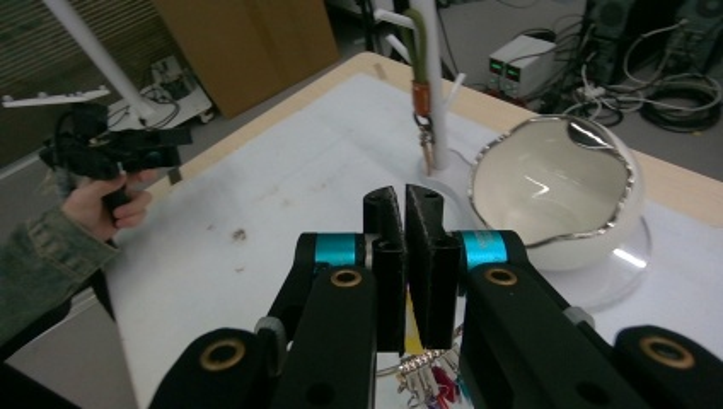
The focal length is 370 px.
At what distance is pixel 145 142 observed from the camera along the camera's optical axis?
1.551 feet

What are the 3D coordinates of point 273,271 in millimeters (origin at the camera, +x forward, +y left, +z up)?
(425, 100, -78)

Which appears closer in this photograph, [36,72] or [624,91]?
[624,91]

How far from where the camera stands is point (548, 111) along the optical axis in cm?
139.9

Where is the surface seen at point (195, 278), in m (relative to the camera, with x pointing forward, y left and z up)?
(0.448, 0.201, -0.091)

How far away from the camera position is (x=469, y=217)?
1.281 feet

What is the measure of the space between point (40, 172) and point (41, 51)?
2.203 ft

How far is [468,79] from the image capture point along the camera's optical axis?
1.734 m

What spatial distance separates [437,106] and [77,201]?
0.398 m

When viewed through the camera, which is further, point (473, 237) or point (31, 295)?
point (31, 295)

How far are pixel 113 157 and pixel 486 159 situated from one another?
1.260ft

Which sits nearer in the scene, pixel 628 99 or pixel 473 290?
pixel 473 290

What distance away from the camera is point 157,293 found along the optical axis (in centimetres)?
44.7

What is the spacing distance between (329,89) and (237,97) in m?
1.417

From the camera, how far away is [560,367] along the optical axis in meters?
0.049

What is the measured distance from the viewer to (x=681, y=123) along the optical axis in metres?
1.226

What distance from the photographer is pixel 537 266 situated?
0.300m
